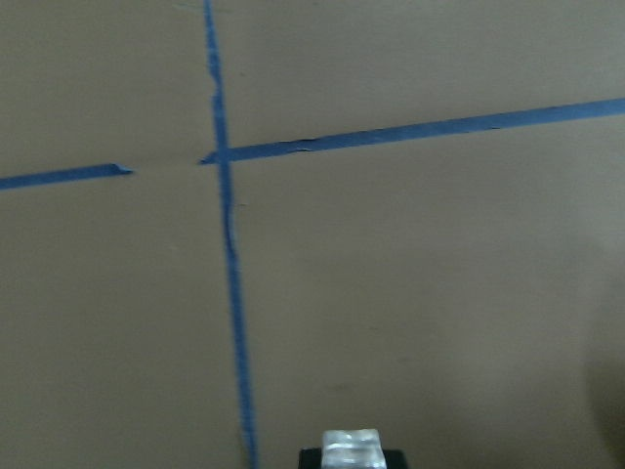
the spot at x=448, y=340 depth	30.6 cm
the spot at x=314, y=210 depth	32.3 cm
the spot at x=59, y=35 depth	36.2 cm
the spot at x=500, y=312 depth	30.0 cm
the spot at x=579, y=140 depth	29.4 cm
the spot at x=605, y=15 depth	29.3 cm
